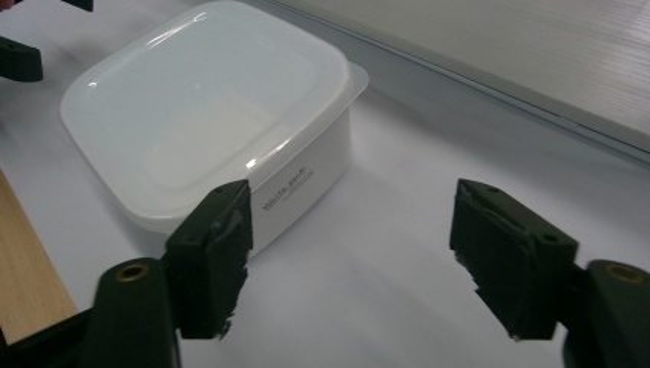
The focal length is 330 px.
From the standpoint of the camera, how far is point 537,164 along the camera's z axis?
0.592 ft

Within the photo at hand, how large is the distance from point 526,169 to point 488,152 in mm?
21

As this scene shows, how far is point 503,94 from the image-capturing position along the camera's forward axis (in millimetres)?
201

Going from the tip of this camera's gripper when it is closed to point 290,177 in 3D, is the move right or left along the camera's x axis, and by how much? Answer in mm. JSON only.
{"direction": "left", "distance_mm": 25}

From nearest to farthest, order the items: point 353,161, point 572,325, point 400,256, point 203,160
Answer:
1. point 572,325
2. point 203,160
3. point 400,256
4. point 353,161

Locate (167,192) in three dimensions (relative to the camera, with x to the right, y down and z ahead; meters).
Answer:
(-0.061, 0.003, 0.130)

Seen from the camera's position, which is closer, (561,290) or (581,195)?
(561,290)

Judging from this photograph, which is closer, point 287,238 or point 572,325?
point 572,325

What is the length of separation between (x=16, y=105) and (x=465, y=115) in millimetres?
356

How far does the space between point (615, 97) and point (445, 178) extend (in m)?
0.10

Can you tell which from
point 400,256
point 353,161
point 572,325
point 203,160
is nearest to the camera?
point 572,325

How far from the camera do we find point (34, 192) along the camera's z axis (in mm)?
225

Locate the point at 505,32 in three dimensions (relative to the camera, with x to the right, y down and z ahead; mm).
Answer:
(118, -99, 216)

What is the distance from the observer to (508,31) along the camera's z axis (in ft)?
0.71

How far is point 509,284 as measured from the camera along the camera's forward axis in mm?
74

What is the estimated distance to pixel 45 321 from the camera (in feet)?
0.62

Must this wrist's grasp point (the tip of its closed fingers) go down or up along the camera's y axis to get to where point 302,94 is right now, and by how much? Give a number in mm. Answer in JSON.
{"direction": "up", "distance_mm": 46}

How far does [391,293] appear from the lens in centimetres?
15.7

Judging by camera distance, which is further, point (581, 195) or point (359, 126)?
point (359, 126)

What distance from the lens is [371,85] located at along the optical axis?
23.1cm

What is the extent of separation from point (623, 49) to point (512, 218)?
0.20 m

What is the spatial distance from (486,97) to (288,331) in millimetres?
181

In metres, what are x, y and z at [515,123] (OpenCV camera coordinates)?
(0.113, -0.036, 0.196)

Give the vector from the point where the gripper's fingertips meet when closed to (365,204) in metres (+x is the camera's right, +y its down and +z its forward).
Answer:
(0.014, 0.005, 0.071)

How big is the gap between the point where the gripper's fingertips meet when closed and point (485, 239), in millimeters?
44

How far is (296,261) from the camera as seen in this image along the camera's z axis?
17.2 centimetres
